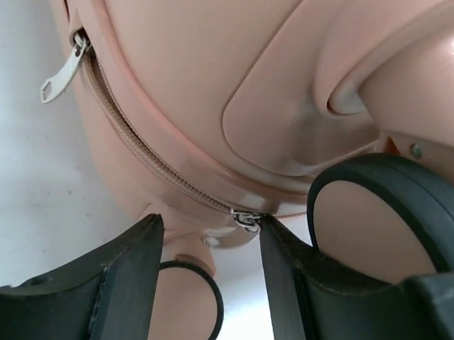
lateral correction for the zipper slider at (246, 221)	right
